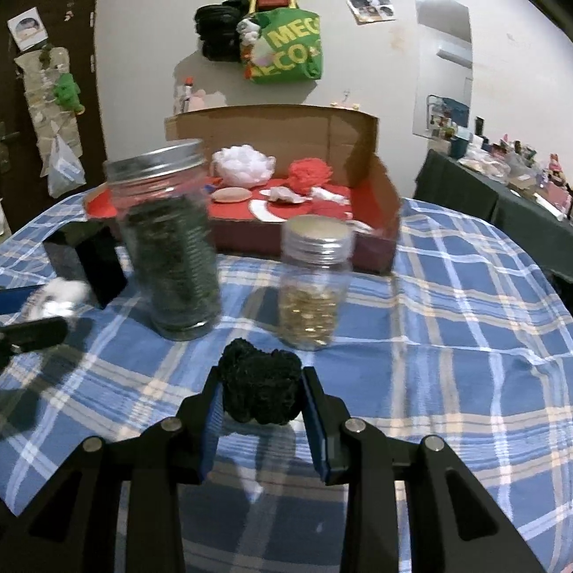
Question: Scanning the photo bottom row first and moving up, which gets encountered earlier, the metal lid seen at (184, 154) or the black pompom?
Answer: The black pompom

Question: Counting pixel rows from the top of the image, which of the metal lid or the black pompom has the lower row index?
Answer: The metal lid

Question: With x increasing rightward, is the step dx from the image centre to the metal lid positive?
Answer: No

